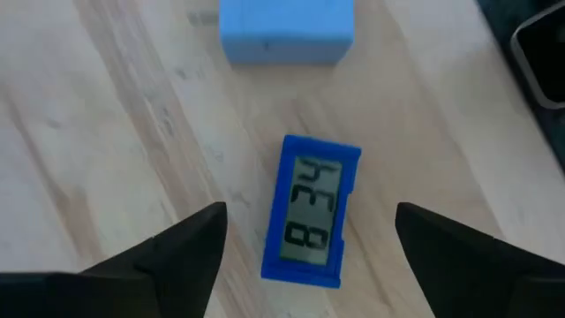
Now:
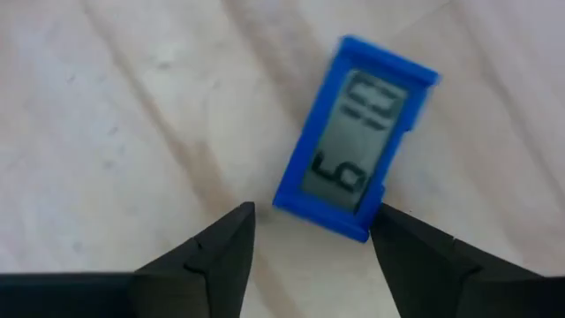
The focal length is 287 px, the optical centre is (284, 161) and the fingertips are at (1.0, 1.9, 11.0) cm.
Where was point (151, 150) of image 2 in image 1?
[33, 197]
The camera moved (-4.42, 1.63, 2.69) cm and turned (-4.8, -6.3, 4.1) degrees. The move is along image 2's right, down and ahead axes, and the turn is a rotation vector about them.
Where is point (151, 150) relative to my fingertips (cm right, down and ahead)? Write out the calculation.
In image 1: (33, 197)
Lens distortion: small
Corrected for the turn = (33, 197) rotated by (4.8, 6.3, -4.1) degrees = (88, 186)
Shift in x = 88 − 151 = -63 px
Pixels from centre = 88 − 284 = -196 px
Depth = (focal length × move right − pixels from centre × move ahead) ÷ shift = (287 × (-4.42) − (-196) × 2.69) ÷ (-63) = (-1268.54 − (-527.24)) ÷ (-63) = -741.3 ÷ (-63) = 11.8 cm
Right of the camera = (x − centre x) × depth ÷ focal length = (151 − 284) × 11.8 ÷ 287 = -5.5 cm
Down from the camera = (y − centre y) × depth ÷ focal length = (150 − 161) × 11.8 ÷ 287 = -0.5 cm
Offset = (right, down, depth) − fingertips = (-5.5, -0.5, 11.8) − (1.0, 1.9, 11.0) = (-6.5, -2.4, 0.8) cm
Between the fingers? no
